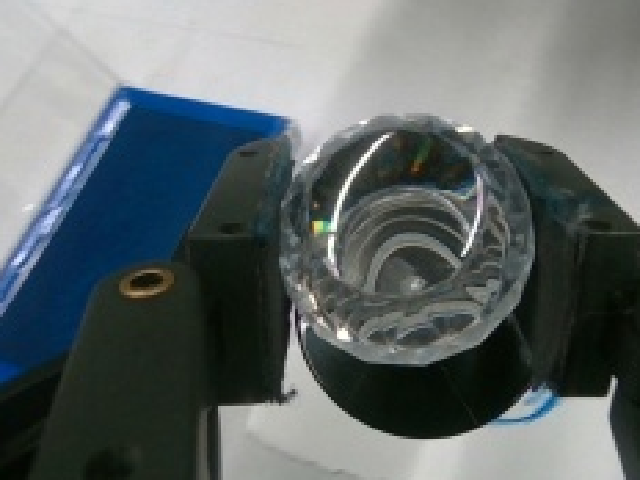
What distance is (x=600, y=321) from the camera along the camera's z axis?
3.09 inches

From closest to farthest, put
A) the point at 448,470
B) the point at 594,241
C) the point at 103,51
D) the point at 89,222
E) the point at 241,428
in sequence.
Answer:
1. the point at 594,241
2. the point at 448,470
3. the point at 241,428
4. the point at 89,222
5. the point at 103,51

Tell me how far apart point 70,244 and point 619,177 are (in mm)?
212

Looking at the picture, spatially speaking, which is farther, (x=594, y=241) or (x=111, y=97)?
(x=111, y=97)

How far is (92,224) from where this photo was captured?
241 mm

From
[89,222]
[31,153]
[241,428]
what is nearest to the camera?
[241,428]

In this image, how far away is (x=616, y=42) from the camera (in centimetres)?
24.7

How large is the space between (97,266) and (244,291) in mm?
168

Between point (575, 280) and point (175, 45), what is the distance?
0.876 feet

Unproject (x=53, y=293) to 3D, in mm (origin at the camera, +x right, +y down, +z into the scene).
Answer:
(-99, 20, 231)

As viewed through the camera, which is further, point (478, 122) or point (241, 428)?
point (478, 122)

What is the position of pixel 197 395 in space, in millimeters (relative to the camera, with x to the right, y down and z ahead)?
(-12, 15, 61)

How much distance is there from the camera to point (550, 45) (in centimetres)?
25.3

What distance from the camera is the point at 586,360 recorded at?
0.081m

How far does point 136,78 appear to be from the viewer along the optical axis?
0.295m

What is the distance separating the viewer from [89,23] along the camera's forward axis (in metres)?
0.321

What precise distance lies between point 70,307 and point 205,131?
0.087 meters

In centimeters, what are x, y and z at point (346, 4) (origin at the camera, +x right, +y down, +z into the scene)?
(1.3, -11.5, 29.0)

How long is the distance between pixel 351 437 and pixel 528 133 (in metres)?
0.136

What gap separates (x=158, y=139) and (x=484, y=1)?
16.1cm

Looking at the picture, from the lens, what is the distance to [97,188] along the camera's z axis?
0.249m

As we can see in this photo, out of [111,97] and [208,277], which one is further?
[111,97]

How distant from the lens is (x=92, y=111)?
0.952ft
